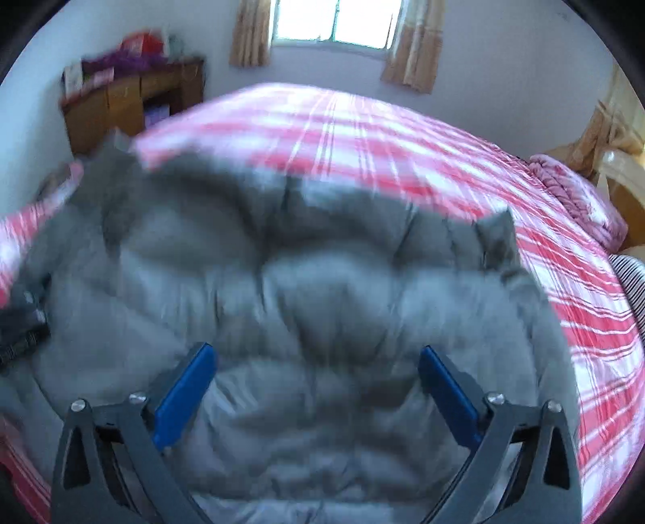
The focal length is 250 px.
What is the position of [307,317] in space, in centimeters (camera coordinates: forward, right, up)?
(12.9, -0.4, -2.2)

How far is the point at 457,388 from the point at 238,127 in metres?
0.50

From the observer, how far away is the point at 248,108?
52.4 cm

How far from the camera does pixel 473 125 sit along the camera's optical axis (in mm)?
1447

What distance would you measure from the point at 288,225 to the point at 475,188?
411mm

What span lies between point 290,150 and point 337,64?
5.901 feet

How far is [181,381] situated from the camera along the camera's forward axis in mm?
74

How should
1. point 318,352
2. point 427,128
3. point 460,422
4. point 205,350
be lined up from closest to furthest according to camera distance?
point 460,422, point 205,350, point 318,352, point 427,128

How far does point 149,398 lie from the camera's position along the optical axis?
60mm

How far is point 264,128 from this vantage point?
0.40m

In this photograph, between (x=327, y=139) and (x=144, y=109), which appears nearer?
(x=327, y=139)

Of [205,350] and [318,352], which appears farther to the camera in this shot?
[318,352]

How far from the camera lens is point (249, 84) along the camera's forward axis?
153.5cm

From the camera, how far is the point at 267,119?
448mm

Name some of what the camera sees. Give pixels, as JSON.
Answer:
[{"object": "jacket", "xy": [322, 282]}]

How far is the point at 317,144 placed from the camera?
369mm

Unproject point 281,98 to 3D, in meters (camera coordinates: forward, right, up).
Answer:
(0.644, -0.106, 0.573)

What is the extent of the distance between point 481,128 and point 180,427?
93.97 inches
